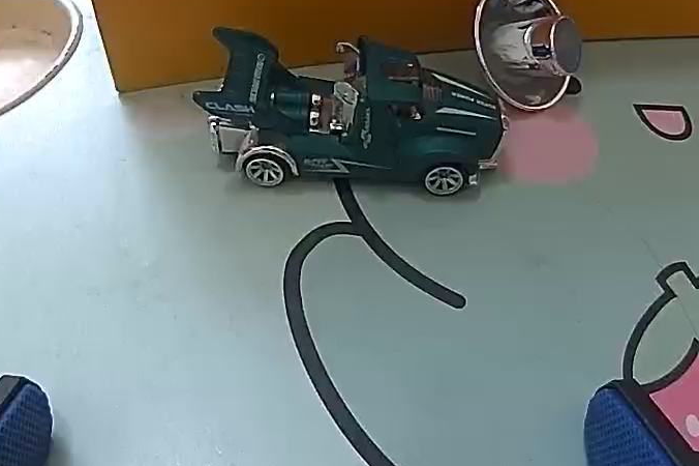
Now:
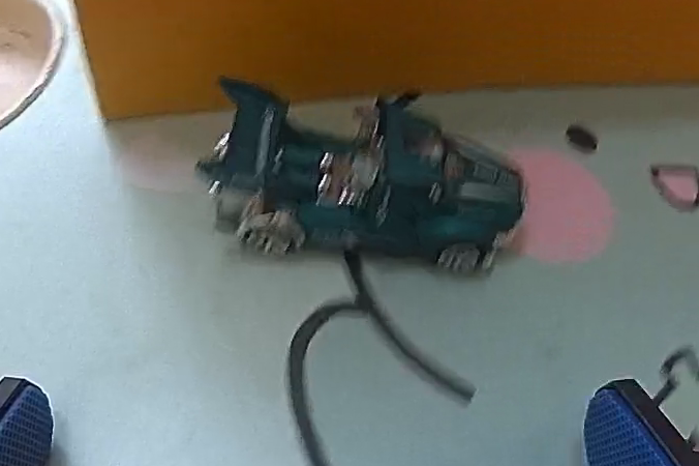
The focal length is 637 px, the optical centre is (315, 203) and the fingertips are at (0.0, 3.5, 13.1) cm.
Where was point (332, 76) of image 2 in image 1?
[325, 40]
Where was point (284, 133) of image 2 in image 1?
[276, 75]
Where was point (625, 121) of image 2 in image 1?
[609, 68]
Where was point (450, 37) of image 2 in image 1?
out of view
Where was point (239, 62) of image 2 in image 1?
[236, 25]
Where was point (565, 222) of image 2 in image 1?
[551, 150]
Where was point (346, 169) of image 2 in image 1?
[334, 103]
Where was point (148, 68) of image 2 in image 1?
[153, 33]
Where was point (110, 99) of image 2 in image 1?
[121, 66]
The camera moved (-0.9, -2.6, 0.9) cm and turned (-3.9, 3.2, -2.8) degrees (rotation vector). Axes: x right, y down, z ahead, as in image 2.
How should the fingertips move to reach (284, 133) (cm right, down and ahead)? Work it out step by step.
Same point in image 1: (276, 75)
Lens distortion: small
Without the rotation = (276, 75) rotated by (3.9, -3.2, 2.8) degrees = (247, 26)
Shift in y = 26 - 133 = -107 px
Pixels from centre = 26 - 203 = -177 px
Depth = (focal length · move down - pixels from centre · move ahead) / shift = (637 · (-2.6) - (-177) · 0.9) / (-107) = (-1656.2 - (-159.3)) / (-107) = -1496.9 / (-107) = 14.0 cm
Right of the camera = (x - centre x) · depth / focal length = (284 - 315) · 14.0 / 637 = -0.7 cm
Down from the camera = (y - centre y) · depth / focal length = (133 - 203) · 14.0 / 637 = -1.5 cm
From the fingertips = (right, down, depth) - fingertips = (-0.7, -1.5, 14.0) - (0.0, 3.5, 13.1) = (-0.7, -5.0, 0.9) cm
Between the fingers? no
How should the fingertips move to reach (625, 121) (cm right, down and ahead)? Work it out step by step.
Same point in image 1: (609, 68)
Lens distortion: large, but it has little effect on this depth
Without the rotation = (609, 68) rotated by (3.9, -3.2, 2.8) degrees = (578, 39)
Shift in y = 39 - 121 = -82 px
Pixels from centre = 39 - 203 = -164 px
Depth = (focal length · move down - pixels from centre · move ahead) / shift = (637 · (-2.6) - (-164) · 0.9) / (-82) = (-1656.2 - (-147.6)) / (-82) = -1508.6 / (-82) = 18.4 cm
Right of the camera ≈ 9.8 cm
Down from the camera ≈ -2.6 cm
From the fingertips = (right, down, depth) - fingertips = (9.8, -2.6, 18.4) - (0.0, 3.5, 13.1) = (9.8, -6.1, 5.3) cm
Between the fingers? no
